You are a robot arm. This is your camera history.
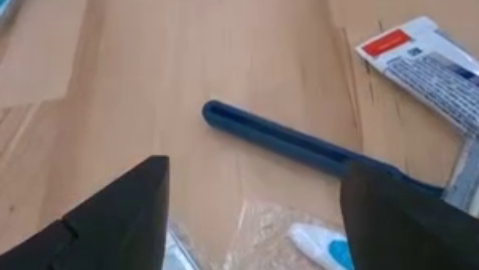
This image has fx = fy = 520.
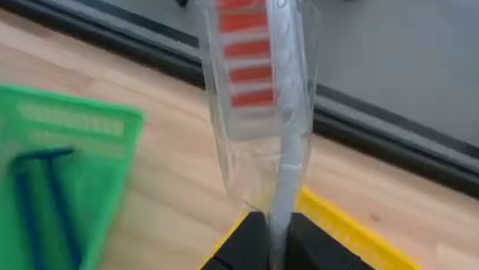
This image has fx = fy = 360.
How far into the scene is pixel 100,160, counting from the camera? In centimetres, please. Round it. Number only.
30
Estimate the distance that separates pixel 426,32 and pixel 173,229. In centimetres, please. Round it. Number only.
225
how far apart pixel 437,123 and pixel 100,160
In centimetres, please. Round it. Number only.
170
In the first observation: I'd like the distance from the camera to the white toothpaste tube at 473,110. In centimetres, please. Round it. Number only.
19
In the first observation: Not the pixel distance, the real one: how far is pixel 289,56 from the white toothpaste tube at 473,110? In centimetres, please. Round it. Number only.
9
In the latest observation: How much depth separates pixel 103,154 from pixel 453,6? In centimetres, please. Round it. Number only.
205
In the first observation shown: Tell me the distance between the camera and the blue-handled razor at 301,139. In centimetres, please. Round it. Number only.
21
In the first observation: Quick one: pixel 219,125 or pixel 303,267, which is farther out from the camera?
pixel 219,125
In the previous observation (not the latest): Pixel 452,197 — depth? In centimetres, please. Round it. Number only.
18
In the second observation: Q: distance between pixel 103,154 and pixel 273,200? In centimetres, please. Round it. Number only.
22
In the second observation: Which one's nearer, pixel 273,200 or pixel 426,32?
pixel 273,200
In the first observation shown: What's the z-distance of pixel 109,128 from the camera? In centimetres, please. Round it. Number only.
24
